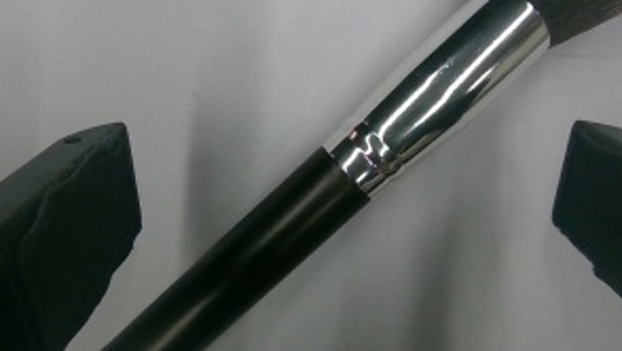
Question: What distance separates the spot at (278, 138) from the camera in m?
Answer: 0.114

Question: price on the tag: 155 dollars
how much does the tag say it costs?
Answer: 155 dollars

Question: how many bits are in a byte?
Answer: eight

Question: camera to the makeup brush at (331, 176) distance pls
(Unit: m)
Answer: 0.099

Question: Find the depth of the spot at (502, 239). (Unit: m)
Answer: 0.116

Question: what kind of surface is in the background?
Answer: it's a plain, light grey surface.

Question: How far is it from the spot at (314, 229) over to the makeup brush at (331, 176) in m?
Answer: 0.012

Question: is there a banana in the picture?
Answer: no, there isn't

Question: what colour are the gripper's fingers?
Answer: dark, almost black

